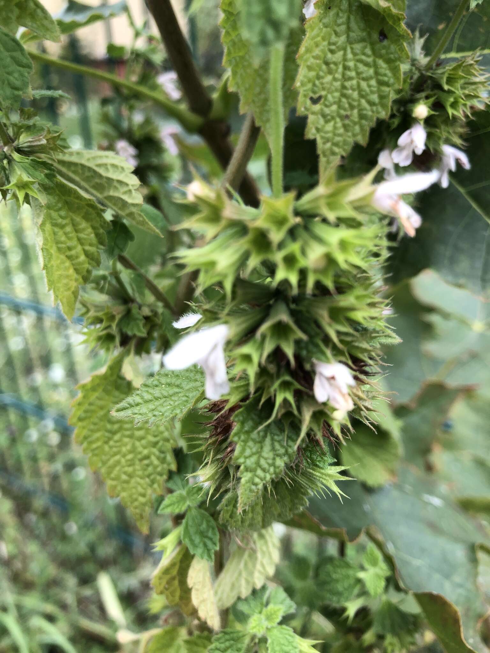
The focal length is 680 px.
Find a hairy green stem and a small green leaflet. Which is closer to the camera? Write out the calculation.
Hairy green stem: at (128, 86), depth ~ 19.1 cm
Small green leaflet: at (122, 443), depth ~ 17.1 cm
Comparison: 17.1 < 19.1
Closer: small green leaflet
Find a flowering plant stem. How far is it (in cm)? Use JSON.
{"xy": [276, 117], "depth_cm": 11.4}
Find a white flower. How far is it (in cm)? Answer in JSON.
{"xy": [204, 357], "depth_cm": 11.8}
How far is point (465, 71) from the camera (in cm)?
15.3
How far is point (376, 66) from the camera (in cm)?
14.3
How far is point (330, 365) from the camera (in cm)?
11.7
